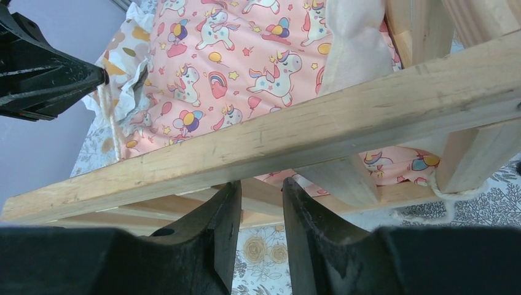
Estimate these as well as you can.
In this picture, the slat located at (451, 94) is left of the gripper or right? right
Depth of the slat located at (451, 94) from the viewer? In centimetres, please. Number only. 7.5
